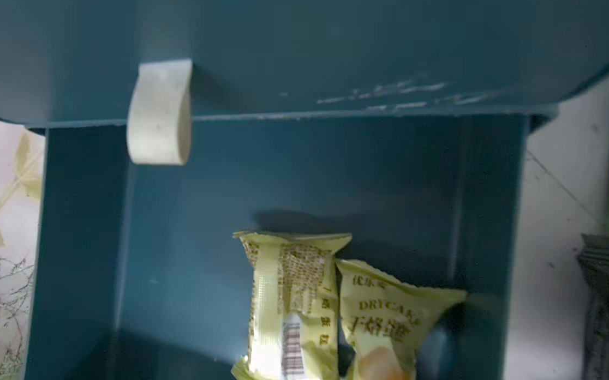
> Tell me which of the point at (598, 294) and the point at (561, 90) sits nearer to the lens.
The point at (561, 90)
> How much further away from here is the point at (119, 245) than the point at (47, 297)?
47 millimetres
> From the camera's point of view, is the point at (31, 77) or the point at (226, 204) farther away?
The point at (226, 204)
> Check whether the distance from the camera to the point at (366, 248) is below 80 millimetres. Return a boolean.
False
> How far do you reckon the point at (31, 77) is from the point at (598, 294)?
199 millimetres
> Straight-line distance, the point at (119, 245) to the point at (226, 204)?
71 millimetres
